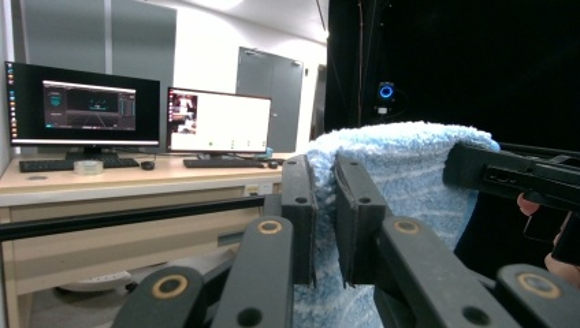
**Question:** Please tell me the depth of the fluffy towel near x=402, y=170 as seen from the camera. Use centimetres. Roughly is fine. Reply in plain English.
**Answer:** The distance from the camera to the fluffy towel near x=402, y=170 is 15 cm.

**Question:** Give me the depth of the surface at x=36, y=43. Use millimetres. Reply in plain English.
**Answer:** The estimated depth of the surface at x=36, y=43 from the camera is 1426 mm.

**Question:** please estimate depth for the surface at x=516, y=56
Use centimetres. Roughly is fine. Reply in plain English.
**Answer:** The surface at x=516, y=56 lies at roughly 106 cm from the camera.

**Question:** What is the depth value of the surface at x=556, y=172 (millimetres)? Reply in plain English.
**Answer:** The surface at x=556, y=172 has a depth from the camera of 149 mm.

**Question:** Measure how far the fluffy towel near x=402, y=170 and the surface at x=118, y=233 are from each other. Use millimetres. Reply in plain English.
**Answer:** In the real scene, the fluffy towel near x=402, y=170 and the surface at x=118, y=233 are separated by 1389 mm, point to point.

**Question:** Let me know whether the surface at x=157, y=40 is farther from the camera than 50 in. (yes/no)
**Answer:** Yes

